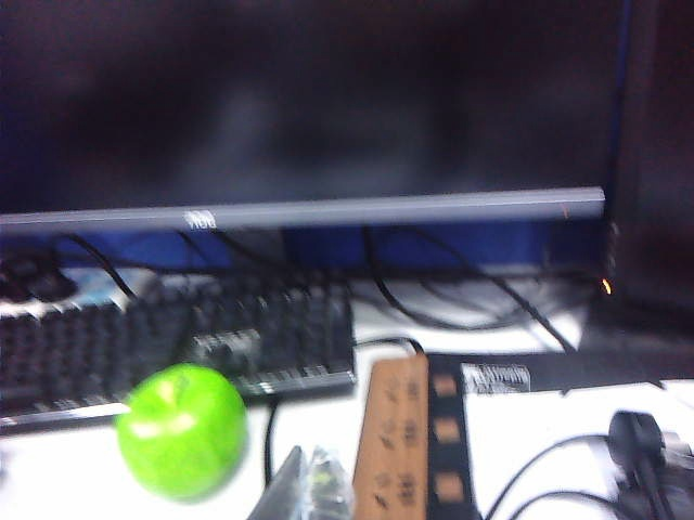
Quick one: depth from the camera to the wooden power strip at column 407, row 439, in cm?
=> 30.9 cm
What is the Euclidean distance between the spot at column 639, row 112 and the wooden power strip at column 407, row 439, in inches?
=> 10.3 in
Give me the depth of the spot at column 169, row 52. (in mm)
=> 360 mm
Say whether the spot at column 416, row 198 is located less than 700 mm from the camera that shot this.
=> yep
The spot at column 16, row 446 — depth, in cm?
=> 38.5 cm
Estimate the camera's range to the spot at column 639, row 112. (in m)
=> 0.328 m
